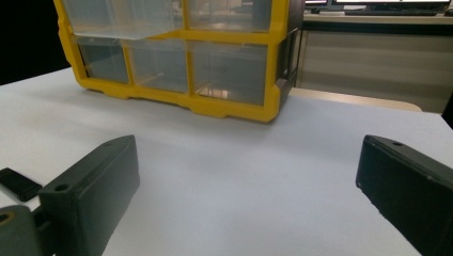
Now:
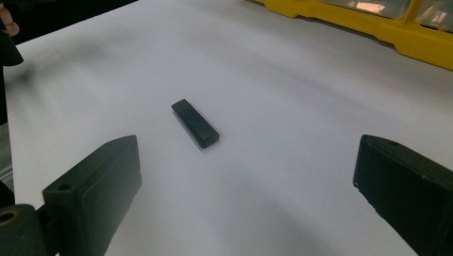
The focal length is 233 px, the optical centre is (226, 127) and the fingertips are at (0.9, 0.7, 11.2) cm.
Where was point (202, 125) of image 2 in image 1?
[24, 182]
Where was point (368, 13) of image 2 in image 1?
[169, 91]
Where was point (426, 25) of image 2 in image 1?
[201, 94]
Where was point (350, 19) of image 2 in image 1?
[161, 95]
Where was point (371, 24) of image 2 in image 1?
[173, 97]
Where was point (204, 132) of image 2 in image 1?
[25, 187]
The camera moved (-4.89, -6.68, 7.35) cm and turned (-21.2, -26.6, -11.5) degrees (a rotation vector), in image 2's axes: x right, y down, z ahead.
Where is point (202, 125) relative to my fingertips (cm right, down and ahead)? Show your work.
Same point in image 1: (24, 182)
Lens distortion: small
Corrected for the turn = (24, 182) rotated by (21.2, 26.6, 11.5) degrees = (168, 68)
Disparity in y = 68 − 125 = -57 px
Pixels from centre = 68 − 127 = -59 px
Depth = (focal length × move down − pixels from centre × move ahead) / disparity = (233 × (-6.68) − (-59) × 7.35) / (-57) = (-1556.44 − (-433.65)) / (-57) = -1122.79 / (-57) = 19.7 cm
Right of the camera = (x − centre x) × depth / focal length = (202 − 226) × 19.7 / 233 = -2.0 cm
Down from the camera = (y − centre y) × depth / focal length = (125 − 127) × 19.7 / 233 = -0.2 cm
Offset = (right, down, depth) − fingertips = (-2.0, -0.2, 19.7) − (0.9, 0.7, 11.2) = (-2.9, -0.9, 8.5) cm
Would closing now pinch that exact spot? no
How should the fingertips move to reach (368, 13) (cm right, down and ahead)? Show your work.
Same point in image 1: (169, 91)
Lens distortion: small
Corrected for the turn = (169, 91) rotated by (21.2, 26.6, 11.5) degrees = (299, -10)
Disparity in x = 299 − 368 = -69 px
Pixels from centre = 299 − 226 = 73 px
Depth = (focal length × move right − pixels from centre × move ahead) / disparity = (233 × (-4.89) − 73 × 7.35) / (-69) = (-1139.37 − 536.55) / (-69) = -1675.92 / (-69) = 24.3 cm
Right of the camera ≈ 15.0 cm
Down from the camera ≈ -12.1 cm
Offset = (right, down, depth) − fingertips = (15.0, -12.1, 24.3) − (0.9, 0.7, 11.2) = (14.1, -12.8, 13.1) cm
Would closing now pinch that exact spot? no
